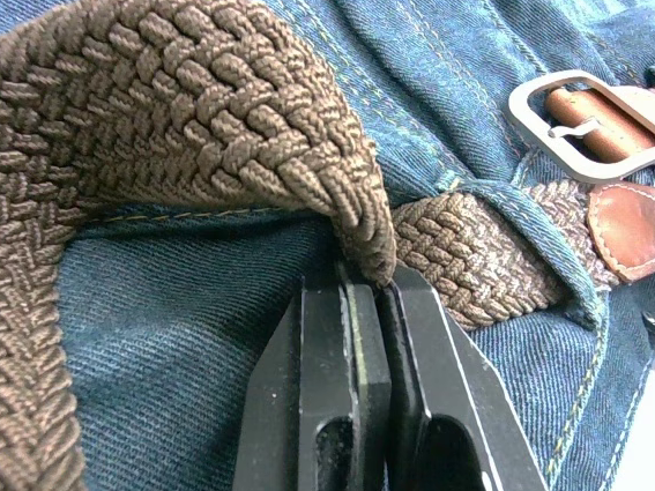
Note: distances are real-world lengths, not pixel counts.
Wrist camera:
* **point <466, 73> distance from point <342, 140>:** 8.7 centimeters
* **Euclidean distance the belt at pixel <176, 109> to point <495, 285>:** 7.3 centimeters
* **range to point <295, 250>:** 9.5 centimeters
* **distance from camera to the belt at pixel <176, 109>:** 7.0 centimeters
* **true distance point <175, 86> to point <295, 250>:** 3.9 centimeters
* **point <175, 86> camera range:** 6.9 centimeters
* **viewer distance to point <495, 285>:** 9.9 centimeters
